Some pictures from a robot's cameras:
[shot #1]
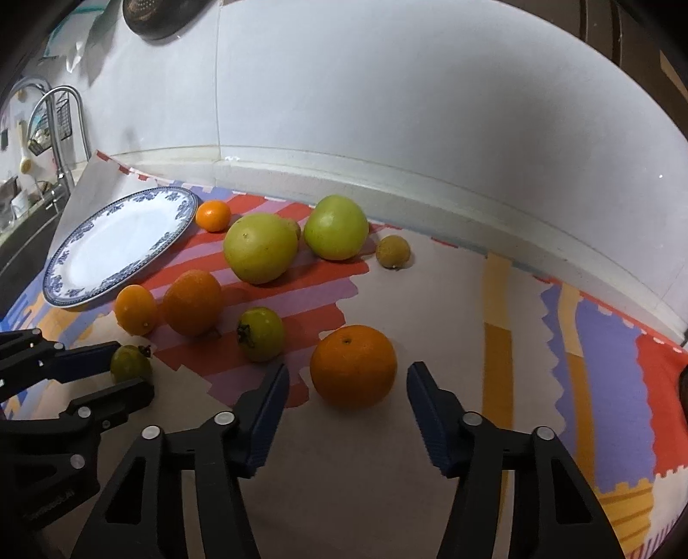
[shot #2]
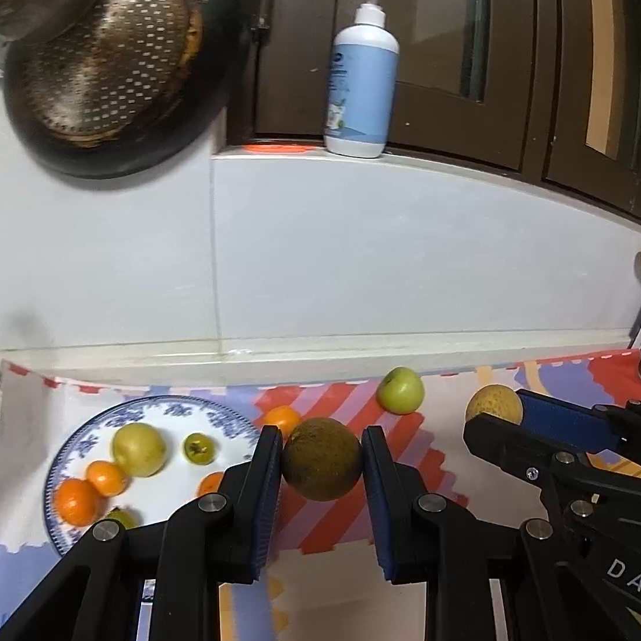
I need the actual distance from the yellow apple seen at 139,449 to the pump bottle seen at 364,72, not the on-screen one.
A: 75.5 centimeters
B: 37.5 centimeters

B: 37.5 centimeters

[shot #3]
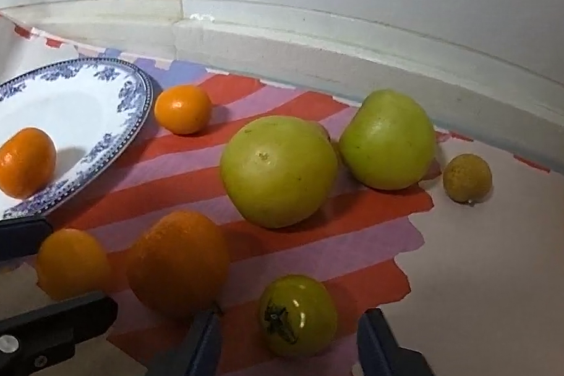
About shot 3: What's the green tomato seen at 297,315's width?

2.7 centimeters.

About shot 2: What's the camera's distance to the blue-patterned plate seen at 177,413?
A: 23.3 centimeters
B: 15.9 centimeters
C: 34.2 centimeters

C: 34.2 centimeters

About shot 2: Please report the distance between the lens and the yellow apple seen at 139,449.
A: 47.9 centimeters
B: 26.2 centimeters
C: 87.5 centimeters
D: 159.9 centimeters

B: 26.2 centimeters

